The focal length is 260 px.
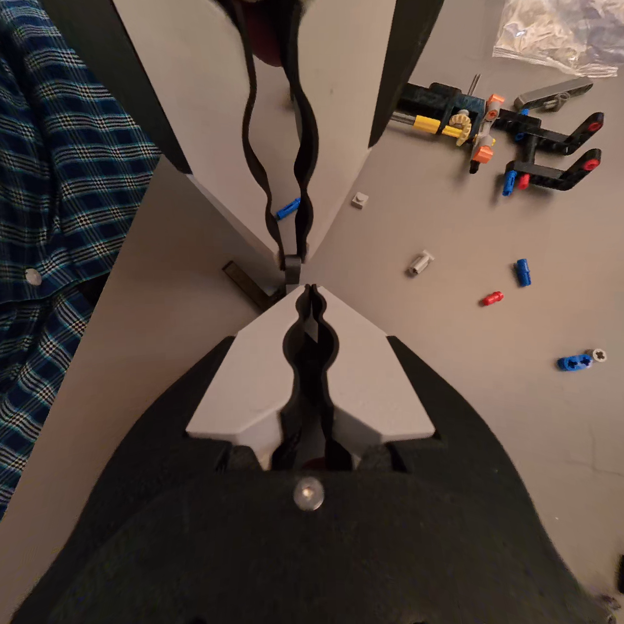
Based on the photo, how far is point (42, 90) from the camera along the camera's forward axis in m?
0.17

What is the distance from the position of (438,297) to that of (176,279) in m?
0.16

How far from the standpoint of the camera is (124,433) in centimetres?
14.0

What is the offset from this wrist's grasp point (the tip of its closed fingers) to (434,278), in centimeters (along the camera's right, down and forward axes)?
(7.4, -0.5, 0.7)

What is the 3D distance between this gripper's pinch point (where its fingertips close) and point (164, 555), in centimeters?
12.5

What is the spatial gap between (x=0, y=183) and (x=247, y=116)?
15.6 centimetres

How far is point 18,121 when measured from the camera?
154 millimetres

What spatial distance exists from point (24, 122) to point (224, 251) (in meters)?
0.14

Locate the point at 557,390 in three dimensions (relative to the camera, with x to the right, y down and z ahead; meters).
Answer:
(0.134, 0.043, 0.143)

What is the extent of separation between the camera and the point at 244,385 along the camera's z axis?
0.08 m

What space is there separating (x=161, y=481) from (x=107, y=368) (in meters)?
0.13

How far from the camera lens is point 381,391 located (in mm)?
75

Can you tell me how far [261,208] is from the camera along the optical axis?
0.10 meters

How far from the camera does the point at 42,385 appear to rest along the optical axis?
0.17 metres

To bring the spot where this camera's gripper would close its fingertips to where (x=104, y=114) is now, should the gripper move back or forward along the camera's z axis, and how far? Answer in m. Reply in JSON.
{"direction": "forward", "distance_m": 0.035}

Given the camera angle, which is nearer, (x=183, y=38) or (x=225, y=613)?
(x=225, y=613)

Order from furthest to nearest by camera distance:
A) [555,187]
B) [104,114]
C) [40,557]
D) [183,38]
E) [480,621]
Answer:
[104,114] > [555,187] > [40,557] > [183,38] > [480,621]

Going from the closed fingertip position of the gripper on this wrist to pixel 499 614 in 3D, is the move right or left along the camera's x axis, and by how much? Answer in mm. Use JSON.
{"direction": "right", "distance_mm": 26}

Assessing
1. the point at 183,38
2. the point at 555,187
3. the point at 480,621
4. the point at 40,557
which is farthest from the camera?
the point at 555,187

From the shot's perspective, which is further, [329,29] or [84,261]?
[84,261]

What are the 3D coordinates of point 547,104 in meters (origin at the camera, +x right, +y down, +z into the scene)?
(0.163, -0.144, 0.181)

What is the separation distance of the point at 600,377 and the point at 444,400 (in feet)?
0.47

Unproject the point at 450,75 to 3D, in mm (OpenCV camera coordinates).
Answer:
(104, -177, 196)

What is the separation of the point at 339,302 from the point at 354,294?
45 mm

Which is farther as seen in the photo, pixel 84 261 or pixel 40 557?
pixel 84 261

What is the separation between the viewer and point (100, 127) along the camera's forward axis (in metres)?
0.19

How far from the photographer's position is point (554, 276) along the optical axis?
158mm
